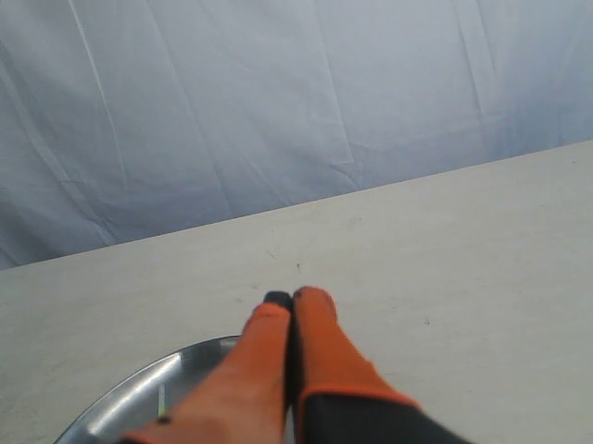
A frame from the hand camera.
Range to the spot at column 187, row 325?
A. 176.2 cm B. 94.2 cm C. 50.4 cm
C.
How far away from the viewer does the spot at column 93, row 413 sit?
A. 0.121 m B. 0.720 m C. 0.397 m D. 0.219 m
C.
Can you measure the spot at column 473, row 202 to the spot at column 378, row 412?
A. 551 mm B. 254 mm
A.
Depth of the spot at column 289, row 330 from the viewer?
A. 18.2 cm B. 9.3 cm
B.
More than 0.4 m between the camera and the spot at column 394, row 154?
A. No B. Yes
B.
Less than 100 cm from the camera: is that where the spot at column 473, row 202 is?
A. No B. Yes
B.
